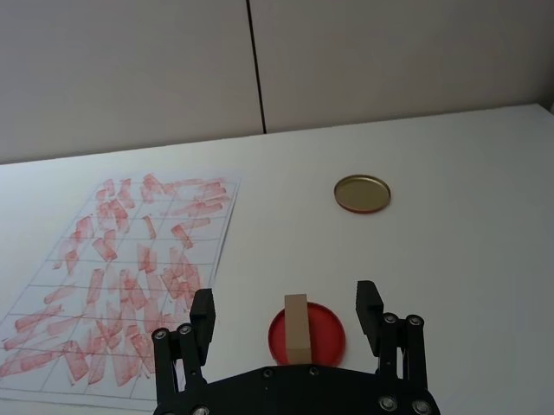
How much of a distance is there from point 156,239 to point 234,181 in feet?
0.396

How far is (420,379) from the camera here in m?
0.132

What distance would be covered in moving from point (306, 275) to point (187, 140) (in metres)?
0.309

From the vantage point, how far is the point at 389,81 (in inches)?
18.88

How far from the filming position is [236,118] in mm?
507

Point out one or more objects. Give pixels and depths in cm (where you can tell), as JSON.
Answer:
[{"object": "small pale wooden block stamp", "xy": [295, 328]}, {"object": "gold-coloured round lid", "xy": [362, 193], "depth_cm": 40.1}]

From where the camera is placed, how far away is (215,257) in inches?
13.96

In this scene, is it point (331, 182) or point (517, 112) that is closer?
point (331, 182)

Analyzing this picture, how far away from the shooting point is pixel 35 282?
35.1cm

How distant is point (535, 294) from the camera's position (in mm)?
294

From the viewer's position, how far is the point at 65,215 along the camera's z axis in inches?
16.57

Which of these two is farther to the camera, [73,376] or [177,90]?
[177,90]

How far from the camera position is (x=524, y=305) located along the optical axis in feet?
0.944

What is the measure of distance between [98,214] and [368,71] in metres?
0.401

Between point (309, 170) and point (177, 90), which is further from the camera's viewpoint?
point (177, 90)

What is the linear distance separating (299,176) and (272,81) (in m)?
0.144

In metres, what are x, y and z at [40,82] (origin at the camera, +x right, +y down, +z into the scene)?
(-0.315, -0.169, 0.453)

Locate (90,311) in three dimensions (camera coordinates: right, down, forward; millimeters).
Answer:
(-175, 99, 321)
